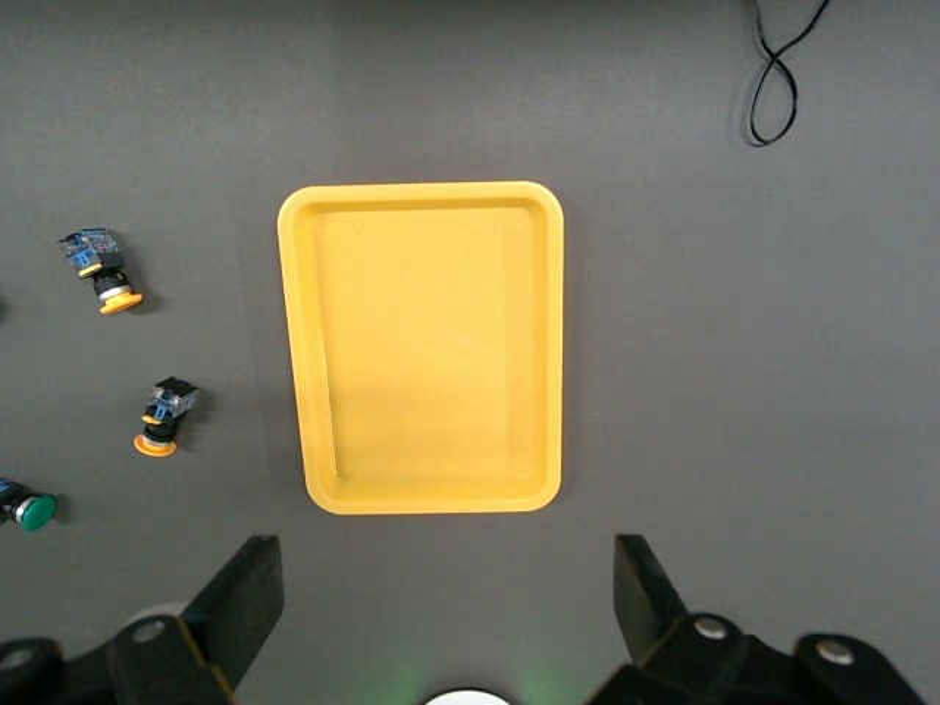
**Hey, how wide's the yellow tray? No need to be exact. Tell me briefly.**
Something like 10 in.

**Give me the depth of the yellow buttons. No need to be exact. Tell me briefly.**
About 21 in.

